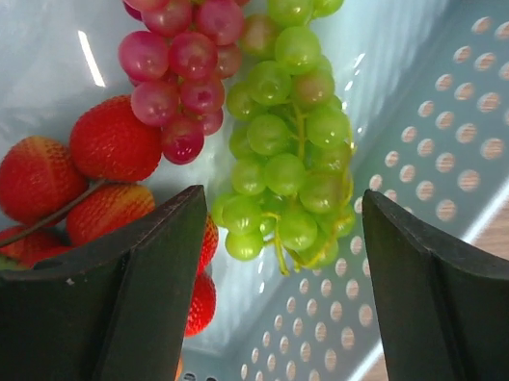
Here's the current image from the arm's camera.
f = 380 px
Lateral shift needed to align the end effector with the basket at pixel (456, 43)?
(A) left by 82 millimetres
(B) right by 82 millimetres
B
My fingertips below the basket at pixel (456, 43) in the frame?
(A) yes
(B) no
A
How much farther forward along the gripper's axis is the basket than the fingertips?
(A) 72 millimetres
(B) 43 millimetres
A
